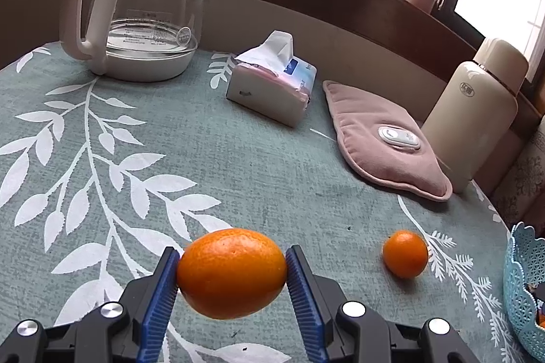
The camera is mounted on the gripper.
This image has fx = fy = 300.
1. If the rule is 'grab the small orange at 231,273 unless it is farther from the camera than the tissue pack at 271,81', should the small orange at 231,273 be grabbed?
(1) yes
(2) no
(1)
2. Which should a helper touch first if told to work through the objects from left to right in this photo, the tissue pack or the tall cream flask?
(1) the tall cream flask
(2) the tissue pack
(2)
3. Suppose the tall cream flask gets carried past the small orange at 231,273 to its far side. Would it go right or left across the image?
(1) right
(2) left
(2)
4. Which would take less wrapping paper to cover completely, the small orange at 231,273 or the tissue pack?
(1) the small orange
(2) the tissue pack
(1)
5. If a photographer sorted just the tissue pack and the small orange at 231,273 into near and far layers, would the small orange at 231,273 go in the foreground or the background?
(1) the background
(2) the foreground
(2)
6. When sorting by increasing size, is it an error if the small orange at 231,273 comes earlier than the tissue pack?
(1) yes
(2) no
(2)
